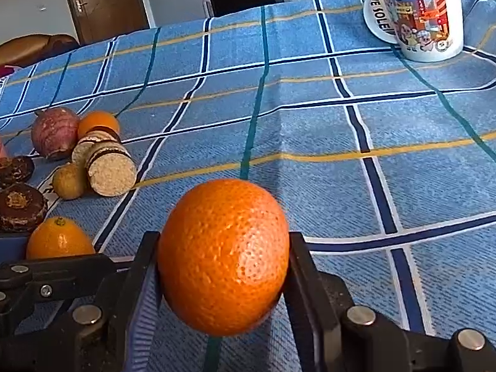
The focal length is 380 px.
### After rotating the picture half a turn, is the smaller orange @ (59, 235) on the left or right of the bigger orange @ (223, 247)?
right

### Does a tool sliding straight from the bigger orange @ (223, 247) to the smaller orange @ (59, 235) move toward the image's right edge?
no

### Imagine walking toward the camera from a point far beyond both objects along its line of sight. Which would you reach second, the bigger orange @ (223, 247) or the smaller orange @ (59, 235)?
the bigger orange

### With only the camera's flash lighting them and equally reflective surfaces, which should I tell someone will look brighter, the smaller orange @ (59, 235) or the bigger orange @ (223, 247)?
the bigger orange

